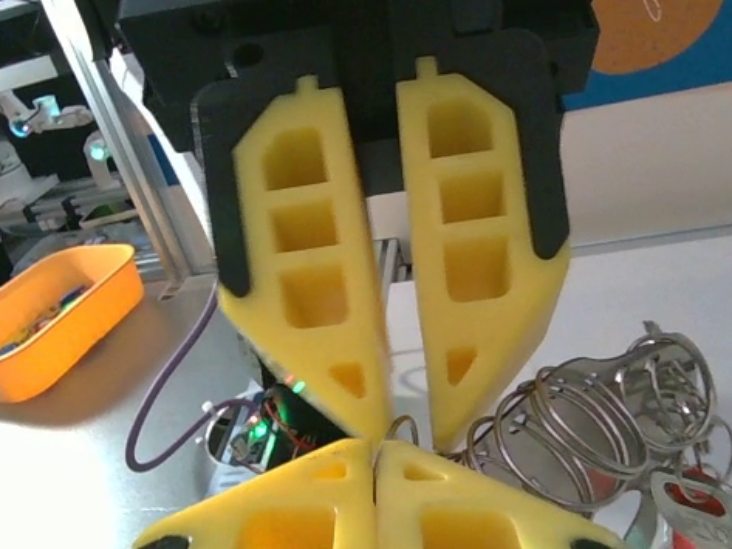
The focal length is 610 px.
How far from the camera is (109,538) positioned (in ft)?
1.55

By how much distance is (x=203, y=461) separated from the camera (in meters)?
0.52

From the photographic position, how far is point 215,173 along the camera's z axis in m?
0.10

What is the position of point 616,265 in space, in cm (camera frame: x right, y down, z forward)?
(25.8, -1.0, 62.3)

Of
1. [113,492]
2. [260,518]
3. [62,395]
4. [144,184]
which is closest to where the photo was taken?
[260,518]

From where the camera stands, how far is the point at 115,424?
592 millimetres

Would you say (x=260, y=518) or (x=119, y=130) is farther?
(x=119, y=130)

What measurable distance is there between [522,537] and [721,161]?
2.468 feet

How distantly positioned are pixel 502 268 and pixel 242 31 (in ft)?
0.22

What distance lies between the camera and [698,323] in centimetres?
52.1

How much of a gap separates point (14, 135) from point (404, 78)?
1.38 meters

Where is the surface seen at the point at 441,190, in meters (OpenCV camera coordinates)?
(0.013, -0.014, 0.102)

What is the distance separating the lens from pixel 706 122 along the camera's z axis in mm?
665

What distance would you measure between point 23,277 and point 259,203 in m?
0.80

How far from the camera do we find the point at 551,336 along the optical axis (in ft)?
1.81

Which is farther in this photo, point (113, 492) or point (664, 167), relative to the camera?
point (664, 167)

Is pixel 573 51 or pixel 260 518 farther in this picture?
pixel 573 51

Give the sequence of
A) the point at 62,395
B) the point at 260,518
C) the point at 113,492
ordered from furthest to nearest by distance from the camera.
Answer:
the point at 62,395 → the point at 113,492 → the point at 260,518

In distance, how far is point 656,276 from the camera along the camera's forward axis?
0.59 metres

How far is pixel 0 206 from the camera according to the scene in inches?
47.19

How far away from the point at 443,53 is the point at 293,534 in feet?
0.26

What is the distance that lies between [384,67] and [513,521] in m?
0.09

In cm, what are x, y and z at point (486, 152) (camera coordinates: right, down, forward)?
(2.0, -2.0, 10.0)
